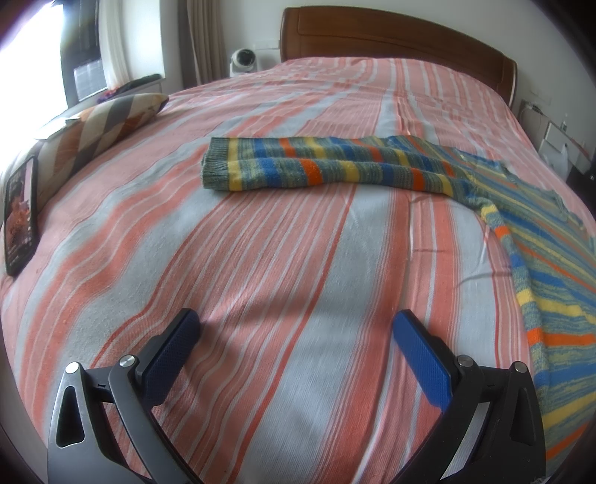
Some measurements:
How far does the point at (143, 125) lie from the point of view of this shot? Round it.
0.32 metres
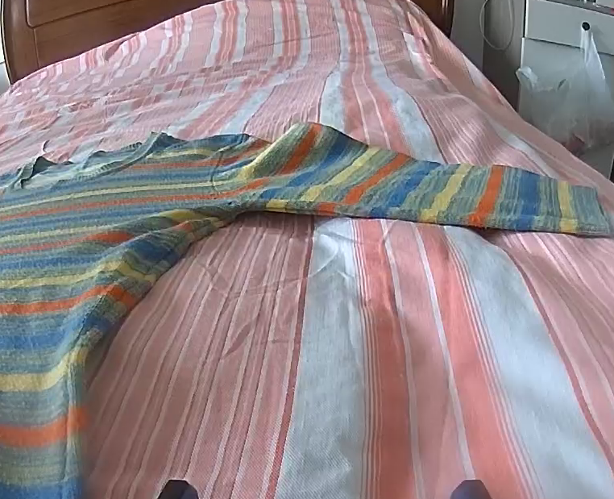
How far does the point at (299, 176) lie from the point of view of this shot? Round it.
0.38 metres
